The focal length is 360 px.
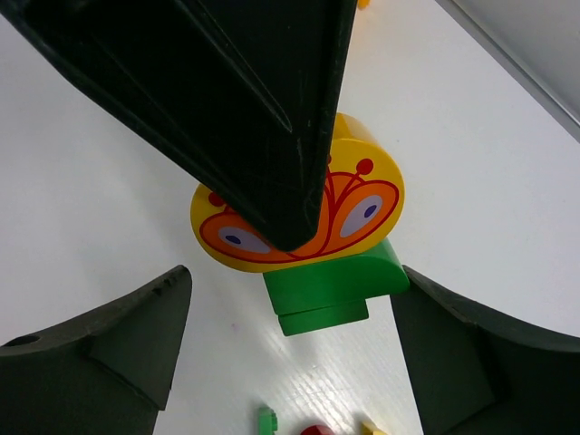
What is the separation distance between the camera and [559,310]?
344 millimetres

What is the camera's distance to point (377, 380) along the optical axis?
305 millimetres

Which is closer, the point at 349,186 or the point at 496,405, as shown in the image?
the point at 496,405

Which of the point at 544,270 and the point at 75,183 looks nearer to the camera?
the point at 75,183

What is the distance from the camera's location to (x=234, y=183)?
0.086 metres

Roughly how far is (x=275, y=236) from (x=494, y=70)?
45.0 centimetres

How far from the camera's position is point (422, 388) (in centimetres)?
11.3

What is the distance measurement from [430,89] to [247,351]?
0.342 meters

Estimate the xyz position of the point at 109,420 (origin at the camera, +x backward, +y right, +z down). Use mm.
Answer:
(-82, -43, 47)

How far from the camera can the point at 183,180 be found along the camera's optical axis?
0.337 meters

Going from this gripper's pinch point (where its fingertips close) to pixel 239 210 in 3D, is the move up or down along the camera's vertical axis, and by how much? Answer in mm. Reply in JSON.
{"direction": "up", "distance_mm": 26}

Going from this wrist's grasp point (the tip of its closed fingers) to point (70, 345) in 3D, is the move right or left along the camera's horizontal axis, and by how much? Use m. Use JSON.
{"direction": "left", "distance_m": 0.043}

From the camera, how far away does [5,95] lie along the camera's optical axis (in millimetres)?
342

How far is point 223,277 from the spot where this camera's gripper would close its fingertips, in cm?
18.0

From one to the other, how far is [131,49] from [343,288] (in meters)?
0.087

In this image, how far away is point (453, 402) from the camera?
0.091 meters

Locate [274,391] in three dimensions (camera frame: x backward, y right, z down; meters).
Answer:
(-0.293, -0.017, 0.142)

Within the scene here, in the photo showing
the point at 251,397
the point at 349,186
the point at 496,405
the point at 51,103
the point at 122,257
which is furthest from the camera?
the point at 51,103

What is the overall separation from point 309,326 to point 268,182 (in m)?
0.058

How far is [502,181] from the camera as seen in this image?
380 mm

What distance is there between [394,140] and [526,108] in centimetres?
17.5

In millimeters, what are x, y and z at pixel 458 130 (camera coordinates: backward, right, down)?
(-393, 181, -99)

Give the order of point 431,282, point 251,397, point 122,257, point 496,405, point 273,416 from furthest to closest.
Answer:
point 122,257 > point 251,397 > point 273,416 > point 431,282 > point 496,405

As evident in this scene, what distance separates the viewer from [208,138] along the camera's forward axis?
0.079 meters

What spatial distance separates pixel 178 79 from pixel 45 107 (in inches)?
14.14

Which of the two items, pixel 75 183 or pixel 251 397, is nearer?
pixel 251 397

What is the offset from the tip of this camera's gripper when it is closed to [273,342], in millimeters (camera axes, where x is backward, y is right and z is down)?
(-156, -16, 81)
